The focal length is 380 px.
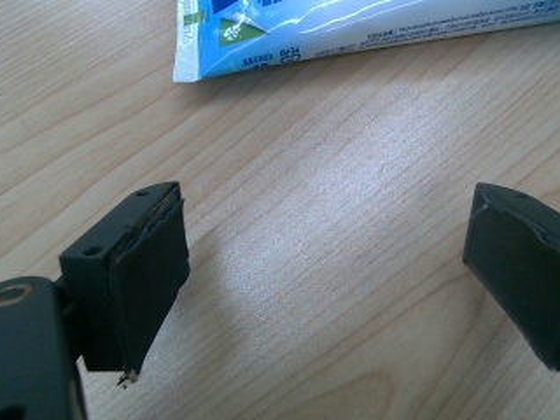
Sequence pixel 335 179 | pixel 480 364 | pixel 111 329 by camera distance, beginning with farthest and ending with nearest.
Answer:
pixel 335 179 → pixel 480 364 → pixel 111 329

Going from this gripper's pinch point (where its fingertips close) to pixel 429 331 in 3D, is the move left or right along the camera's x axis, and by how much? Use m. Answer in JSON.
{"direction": "right", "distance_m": 0.024}

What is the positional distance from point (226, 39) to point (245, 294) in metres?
0.082

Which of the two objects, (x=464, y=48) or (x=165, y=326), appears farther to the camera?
(x=464, y=48)

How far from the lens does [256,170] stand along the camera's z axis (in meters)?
0.123

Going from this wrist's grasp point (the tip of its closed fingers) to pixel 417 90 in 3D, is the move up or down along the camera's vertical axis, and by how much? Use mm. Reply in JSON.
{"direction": "up", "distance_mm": 44}

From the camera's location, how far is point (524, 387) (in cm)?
9.4

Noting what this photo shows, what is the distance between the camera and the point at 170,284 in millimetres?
90

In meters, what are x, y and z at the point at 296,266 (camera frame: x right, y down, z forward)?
(0.005, 0.016, 0.110)

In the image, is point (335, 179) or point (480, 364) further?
point (335, 179)

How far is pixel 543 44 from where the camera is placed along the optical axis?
0.133 meters

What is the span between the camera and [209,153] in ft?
0.415

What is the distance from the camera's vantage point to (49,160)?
13.0 centimetres

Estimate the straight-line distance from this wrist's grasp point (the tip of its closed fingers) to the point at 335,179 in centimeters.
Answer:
1.5

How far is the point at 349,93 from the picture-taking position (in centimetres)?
13.1

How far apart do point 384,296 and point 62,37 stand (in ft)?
0.497

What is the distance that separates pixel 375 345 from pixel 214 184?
6.8 centimetres

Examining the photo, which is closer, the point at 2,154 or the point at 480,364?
the point at 480,364

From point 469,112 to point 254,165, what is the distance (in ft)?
0.245

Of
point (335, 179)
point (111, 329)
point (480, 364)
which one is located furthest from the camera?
point (335, 179)

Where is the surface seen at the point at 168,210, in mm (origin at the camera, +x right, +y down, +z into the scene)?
(-26, 0, 90)

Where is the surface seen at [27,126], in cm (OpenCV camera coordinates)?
(-8.7, -2.9, 13.6)

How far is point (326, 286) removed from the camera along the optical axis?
108mm

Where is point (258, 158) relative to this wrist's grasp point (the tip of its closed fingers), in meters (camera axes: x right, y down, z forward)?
(-0.024, -0.019, 0.013)

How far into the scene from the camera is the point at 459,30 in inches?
5.01

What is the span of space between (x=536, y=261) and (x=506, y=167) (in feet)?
0.187
